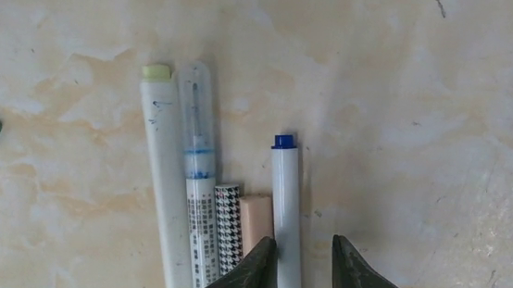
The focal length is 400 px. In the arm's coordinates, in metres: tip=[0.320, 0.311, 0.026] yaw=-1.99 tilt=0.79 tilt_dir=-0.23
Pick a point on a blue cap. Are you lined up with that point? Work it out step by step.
Blue cap: pixel (283, 140)
Where the gripper would land, going straight down: (309, 241)
Error right in the picture: about -0.008 m
Error up in the picture: about 0.039 m
Picture right, in the arm's axes = (cos(yaw), sin(yaw)) = (cos(-1.99), sin(-1.99)) = (-0.407, -0.913)
Picture up, in the arm's axes = (-sin(yaw), cos(yaw)) = (0.913, -0.407)
Move = error right * picture right + error up * picture up = -0.008 * (-0.407, -0.913) + 0.039 * (0.913, -0.407) = (0.039, -0.009) m
Target = tip + move = (0.320, 0.311) + (0.039, -0.009) = (0.359, 0.302) m
Distance to move = sqrt(0.039^2 + (-0.009)^2) = 0.040 m
Lined up (within 0.02 m)? 0.040 >= 0.02, so no
